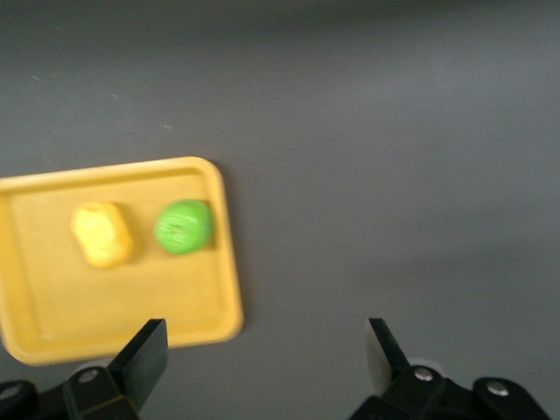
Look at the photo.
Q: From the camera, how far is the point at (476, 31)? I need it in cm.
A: I'd estimate 47.3 centimetres.
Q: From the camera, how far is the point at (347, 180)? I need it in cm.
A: I'd estimate 49.4 centimetres.
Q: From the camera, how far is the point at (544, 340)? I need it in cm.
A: I'd estimate 54.7 centimetres.
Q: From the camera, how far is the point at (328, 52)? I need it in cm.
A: I'd estimate 46.7 centimetres.
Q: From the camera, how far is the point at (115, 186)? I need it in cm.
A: I'd estimate 47.8 centimetres.
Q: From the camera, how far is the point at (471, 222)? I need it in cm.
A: I'd estimate 51.3 centimetres.
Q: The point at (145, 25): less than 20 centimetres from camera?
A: no
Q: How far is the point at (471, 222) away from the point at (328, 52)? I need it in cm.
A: About 32.9 centimetres.
